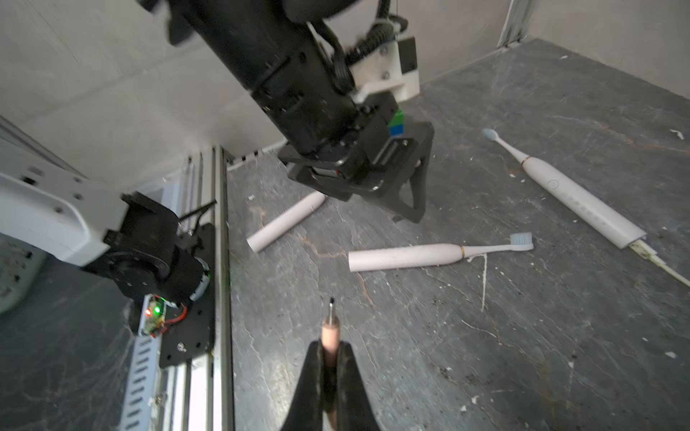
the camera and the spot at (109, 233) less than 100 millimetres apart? nope
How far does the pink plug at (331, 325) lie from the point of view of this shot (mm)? Roughly 85 millimetres.
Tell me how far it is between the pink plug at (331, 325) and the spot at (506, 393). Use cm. My estimate is 24.0 centimetres.
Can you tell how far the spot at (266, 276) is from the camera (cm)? Roughly 34.6 centimetres.
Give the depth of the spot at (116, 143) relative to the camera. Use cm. Its depth is about 50.0 centimetres.
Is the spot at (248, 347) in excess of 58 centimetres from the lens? nope
